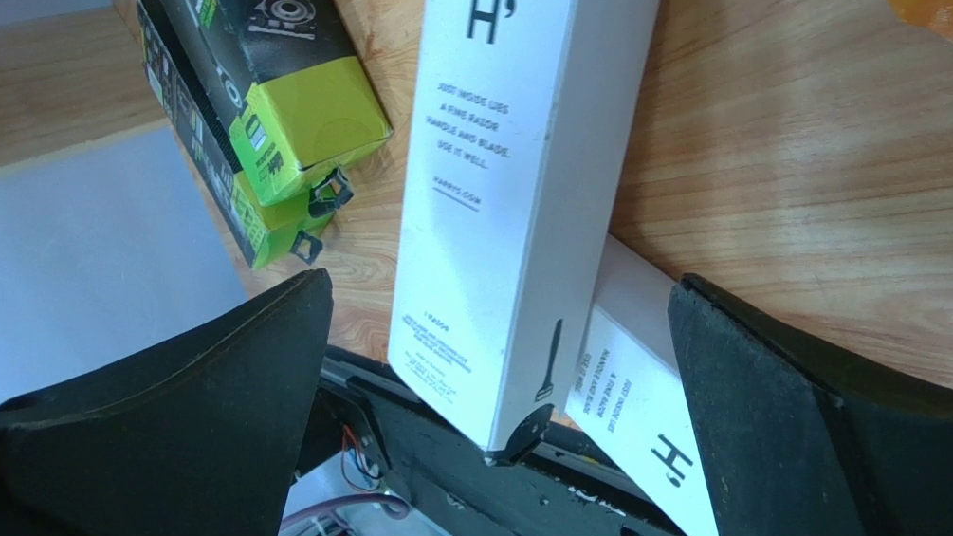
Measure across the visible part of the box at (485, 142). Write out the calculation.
Real size ≈ 6.2 cm
Edge pixels: (412, 126), (620, 172)
Size in pixels = √((620 − 412)² + (172 − 126)²) = 213 px
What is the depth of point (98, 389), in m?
0.075
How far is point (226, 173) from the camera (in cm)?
40.3
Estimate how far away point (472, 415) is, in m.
0.181
